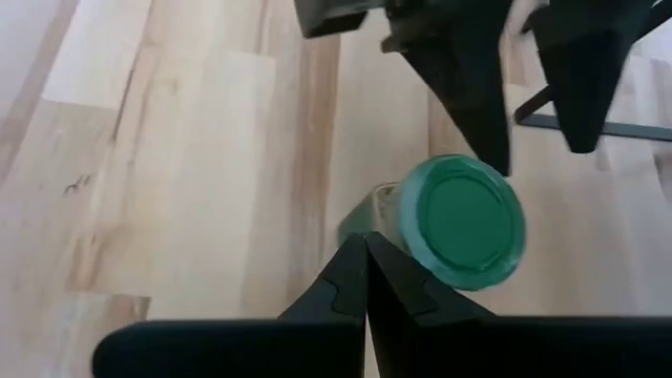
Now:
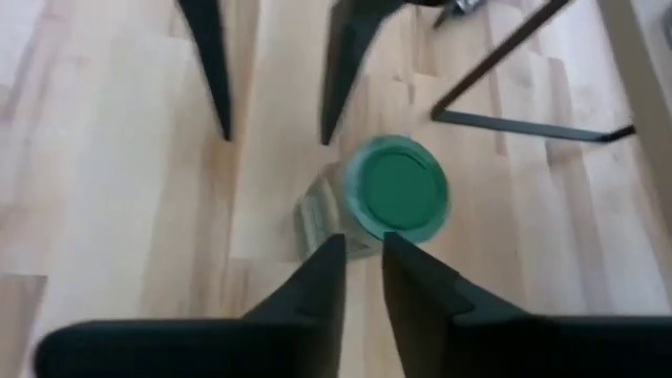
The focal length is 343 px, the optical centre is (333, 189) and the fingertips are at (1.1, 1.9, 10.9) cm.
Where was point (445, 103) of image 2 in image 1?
[532, 108]
